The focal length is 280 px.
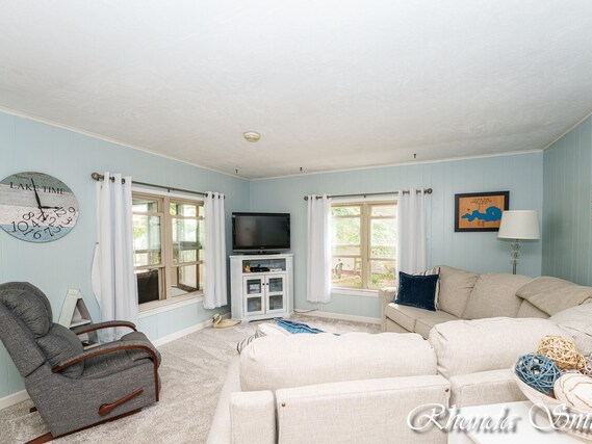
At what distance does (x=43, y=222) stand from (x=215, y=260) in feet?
6.74

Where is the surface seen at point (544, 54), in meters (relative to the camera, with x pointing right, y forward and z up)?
(1.39, 1.56, 0.93)

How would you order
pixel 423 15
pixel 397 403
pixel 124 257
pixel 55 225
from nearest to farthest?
pixel 397 403, pixel 423 15, pixel 55 225, pixel 124 257

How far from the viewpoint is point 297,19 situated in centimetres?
131

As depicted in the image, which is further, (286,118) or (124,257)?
(124,257)

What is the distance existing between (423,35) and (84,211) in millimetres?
3241

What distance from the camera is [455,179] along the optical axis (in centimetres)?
389

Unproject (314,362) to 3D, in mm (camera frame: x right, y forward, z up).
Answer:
(74, 1109, -550)

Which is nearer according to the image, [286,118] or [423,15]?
[423,15]

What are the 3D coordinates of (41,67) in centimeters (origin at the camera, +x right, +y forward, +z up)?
(-152, 171, 93)

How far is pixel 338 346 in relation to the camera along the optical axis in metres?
1.16

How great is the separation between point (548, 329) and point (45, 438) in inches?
121

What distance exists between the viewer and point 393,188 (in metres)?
4.23

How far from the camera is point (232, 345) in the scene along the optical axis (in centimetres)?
355

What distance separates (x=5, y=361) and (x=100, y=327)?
0.68 m

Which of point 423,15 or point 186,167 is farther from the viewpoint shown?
point 186,167

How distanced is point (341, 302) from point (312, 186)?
1.98 m

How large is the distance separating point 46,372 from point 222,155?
266 cm

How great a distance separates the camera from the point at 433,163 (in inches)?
158

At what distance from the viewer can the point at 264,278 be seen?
4.57 m

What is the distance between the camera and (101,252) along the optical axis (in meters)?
2.96

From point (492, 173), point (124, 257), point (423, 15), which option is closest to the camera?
point (423, 15)

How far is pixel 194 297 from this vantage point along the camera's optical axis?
411cm
